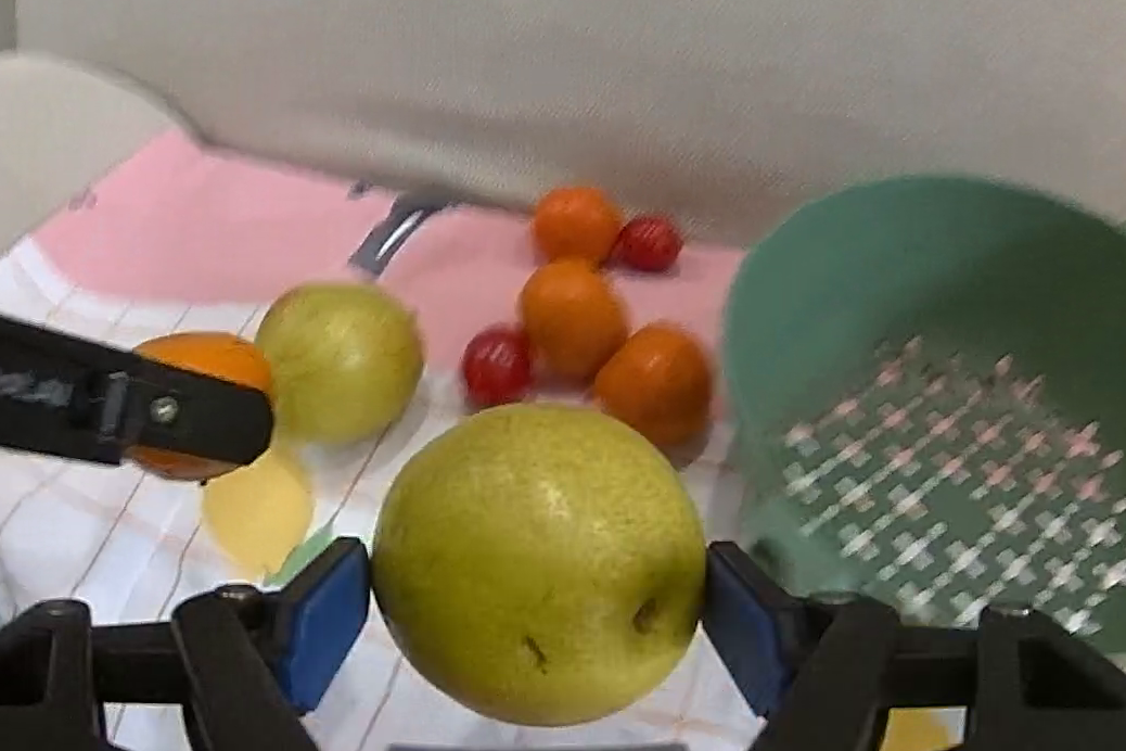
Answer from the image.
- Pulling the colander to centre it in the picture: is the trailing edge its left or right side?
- right
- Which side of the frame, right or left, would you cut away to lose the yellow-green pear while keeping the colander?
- left
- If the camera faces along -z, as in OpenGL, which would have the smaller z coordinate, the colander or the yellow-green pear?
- the colander
